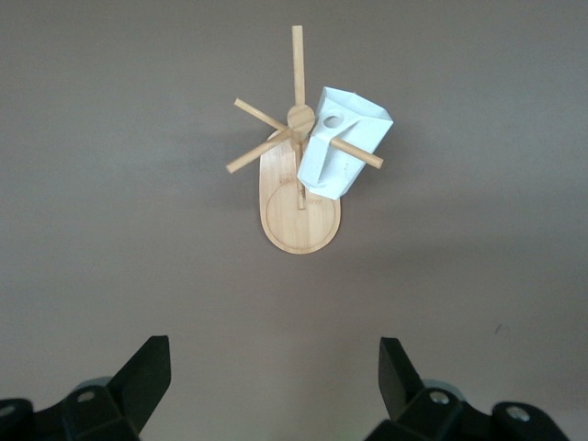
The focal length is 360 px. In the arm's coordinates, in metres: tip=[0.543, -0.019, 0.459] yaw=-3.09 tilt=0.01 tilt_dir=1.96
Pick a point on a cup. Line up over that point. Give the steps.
Cup: pixel (364, 120)
Where the gripper would land: (290, 234)
Error right in the picture ≈ 0.080 m
Error up in the picture ≈ 0.143 m
Picture right, in the arm's axes = (cos(yaw), sin(yaw)) = (cos(-3.09), sin(-3.09)) = (-0.999, -0.052)
Picture up, in the arm's axes = (-sin(yaw), cos(yaw)) = (0.052, -0.999)
Move = error right × picture right + error up × picture up = 0.080 × (-0.999, -0.052) + 0.143 × (0.052, -0.999) = (-0.072, -0.147) m
New position = tip + move = (0.543, -0.019) + (-0.072, -0.147) = (0.471, -0.166) m
Length of the move = √((-0.072)² + (-0.147)²) = 0.164 m
Lined up already (within 0.02 m)? 0.164 ≥ 0.02, so no
